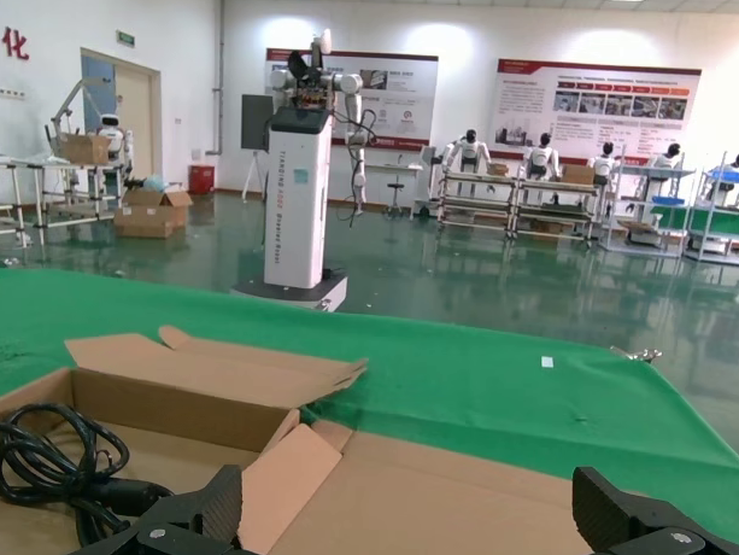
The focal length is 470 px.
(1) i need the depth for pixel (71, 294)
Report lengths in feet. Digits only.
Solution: 3
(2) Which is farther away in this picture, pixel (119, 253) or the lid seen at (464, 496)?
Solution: pixel (119, 253)
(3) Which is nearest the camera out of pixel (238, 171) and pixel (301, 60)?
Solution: pixel (301, 60)
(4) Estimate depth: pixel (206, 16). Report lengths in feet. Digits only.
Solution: 22
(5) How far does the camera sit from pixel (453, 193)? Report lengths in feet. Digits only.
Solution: 21
